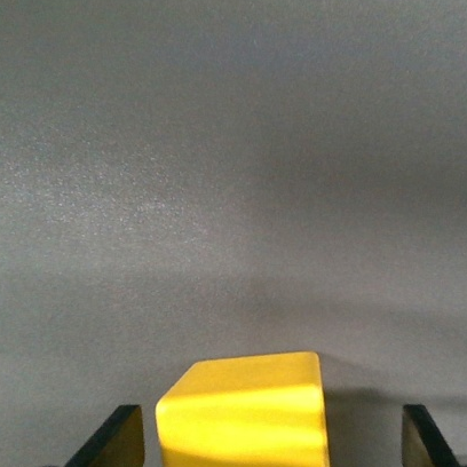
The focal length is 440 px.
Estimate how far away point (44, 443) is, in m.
0.181
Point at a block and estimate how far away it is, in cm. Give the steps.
Pixel: (242, 434)
Endpoints: (162, 458), (326, 443)
Size in pixels = √((326 - 162)² + (458 - 443)²) = 165 px
Physical size ≈ 4.8 cm
Distance = focal length · physical size / size in pixels = 440 · 4.8 / 165 = 12.8 cm
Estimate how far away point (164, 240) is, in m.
0.179
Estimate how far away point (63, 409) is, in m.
0.181
